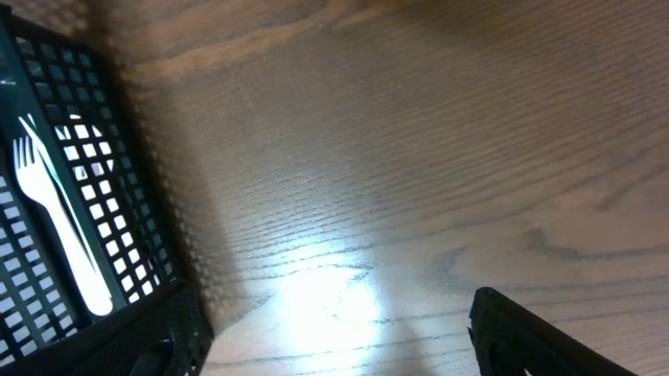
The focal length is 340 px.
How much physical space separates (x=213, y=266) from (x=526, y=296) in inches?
9.97

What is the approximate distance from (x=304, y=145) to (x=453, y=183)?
11.3 centimetres

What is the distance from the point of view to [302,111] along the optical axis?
0.813 feet

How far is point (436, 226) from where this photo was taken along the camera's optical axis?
25.9 centimetres

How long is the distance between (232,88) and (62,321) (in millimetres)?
234

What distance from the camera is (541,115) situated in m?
0.23

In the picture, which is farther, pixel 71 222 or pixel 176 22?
pixel 71 222

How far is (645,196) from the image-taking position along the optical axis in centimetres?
24.1

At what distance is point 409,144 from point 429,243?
7.9 centimetres

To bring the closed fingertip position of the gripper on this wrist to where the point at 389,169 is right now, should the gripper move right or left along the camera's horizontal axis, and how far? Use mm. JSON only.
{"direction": "right", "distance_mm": 43}

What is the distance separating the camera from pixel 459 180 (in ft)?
0.82

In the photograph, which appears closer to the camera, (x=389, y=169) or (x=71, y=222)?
(x=389, y=169)

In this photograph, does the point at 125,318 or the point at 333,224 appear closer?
the point at 125,318

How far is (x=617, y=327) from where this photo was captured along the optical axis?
265 millimetres

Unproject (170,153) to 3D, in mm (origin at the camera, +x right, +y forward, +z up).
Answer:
(-125, 264, 26)

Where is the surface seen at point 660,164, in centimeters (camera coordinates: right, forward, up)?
(23.0, 23.5, 1.5)

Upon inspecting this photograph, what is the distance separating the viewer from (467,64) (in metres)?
0.23

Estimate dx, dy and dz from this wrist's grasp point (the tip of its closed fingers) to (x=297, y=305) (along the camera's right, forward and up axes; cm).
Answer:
(-2.8, 19.0, -6.5)

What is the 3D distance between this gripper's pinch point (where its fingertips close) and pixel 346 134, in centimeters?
17.1

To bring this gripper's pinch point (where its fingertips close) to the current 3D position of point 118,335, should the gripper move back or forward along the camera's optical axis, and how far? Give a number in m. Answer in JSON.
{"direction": "back", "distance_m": 0.029}

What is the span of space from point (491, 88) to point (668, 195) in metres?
0.15

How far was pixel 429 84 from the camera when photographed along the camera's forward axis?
0.24 metres

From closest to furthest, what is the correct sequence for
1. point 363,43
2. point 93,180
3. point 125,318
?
point 125,318 → point 93,180 → point 363,43

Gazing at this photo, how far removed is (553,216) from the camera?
25.0cm

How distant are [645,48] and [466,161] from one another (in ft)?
0.43

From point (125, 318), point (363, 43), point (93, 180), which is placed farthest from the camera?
point (363, 43)

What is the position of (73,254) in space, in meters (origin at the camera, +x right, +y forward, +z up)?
(-0.215, 0.280, -0.057)
